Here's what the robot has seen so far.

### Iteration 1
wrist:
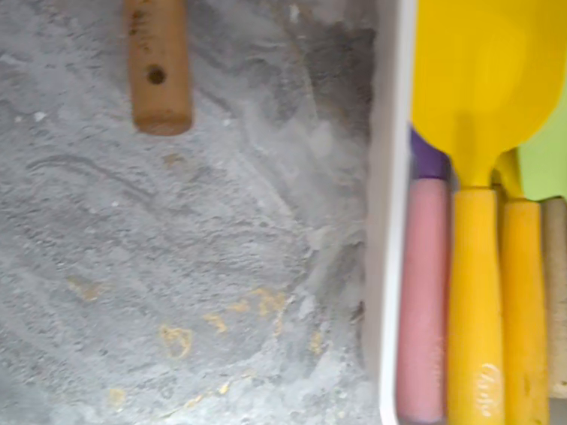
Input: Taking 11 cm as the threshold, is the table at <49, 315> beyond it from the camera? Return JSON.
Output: {"estimate": true}
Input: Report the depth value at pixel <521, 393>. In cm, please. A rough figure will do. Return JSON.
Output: {"estimate_cm": 20}
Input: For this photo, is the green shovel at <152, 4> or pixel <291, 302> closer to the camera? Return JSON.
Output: {"estimate": "green shovel at <152, 4>"}

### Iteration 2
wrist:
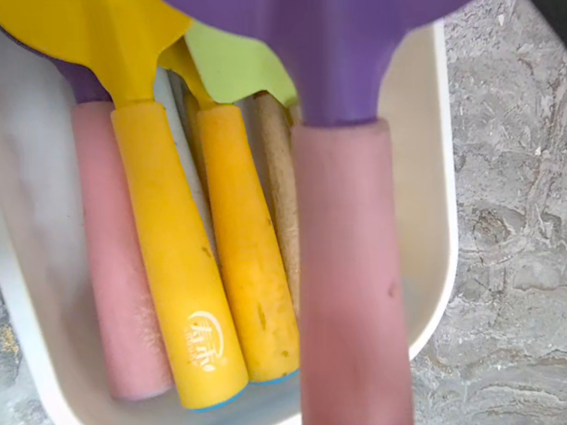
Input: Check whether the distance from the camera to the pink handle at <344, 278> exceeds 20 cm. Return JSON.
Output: {"estimate": false}
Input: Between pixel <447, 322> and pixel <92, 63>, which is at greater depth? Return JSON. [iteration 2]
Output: {"estimate": "pixel <447, 322>"}
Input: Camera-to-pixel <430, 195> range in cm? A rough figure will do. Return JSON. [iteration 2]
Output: {"estimate_cm": 21}
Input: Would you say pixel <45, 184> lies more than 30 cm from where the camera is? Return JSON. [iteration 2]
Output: {"estimate": false}
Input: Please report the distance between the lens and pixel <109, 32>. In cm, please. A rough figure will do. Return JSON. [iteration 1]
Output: {"estimate_cm": 22}
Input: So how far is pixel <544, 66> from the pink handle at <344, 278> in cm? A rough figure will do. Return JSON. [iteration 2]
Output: {"estimate_cm": 30}
